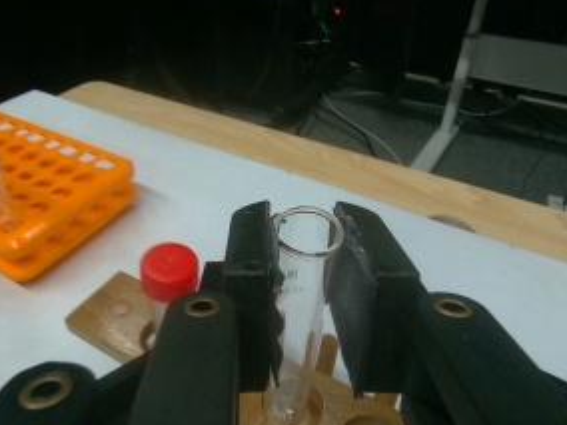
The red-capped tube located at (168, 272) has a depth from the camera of 0.148 m.
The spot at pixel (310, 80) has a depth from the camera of 1.869 m.
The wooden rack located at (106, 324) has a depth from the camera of 0.185 m.
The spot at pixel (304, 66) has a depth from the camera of 1.793 m.
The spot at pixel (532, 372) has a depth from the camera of 0.057 m.
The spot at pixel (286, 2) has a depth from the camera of 1.418 m.
